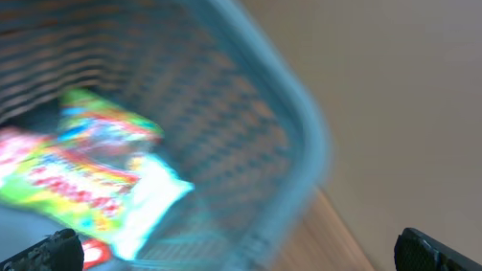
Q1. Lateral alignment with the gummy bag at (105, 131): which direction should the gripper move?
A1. Left.

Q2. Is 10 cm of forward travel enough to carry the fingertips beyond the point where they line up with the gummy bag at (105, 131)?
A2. No.

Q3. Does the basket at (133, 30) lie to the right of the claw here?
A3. No.

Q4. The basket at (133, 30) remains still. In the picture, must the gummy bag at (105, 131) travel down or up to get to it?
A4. Up.

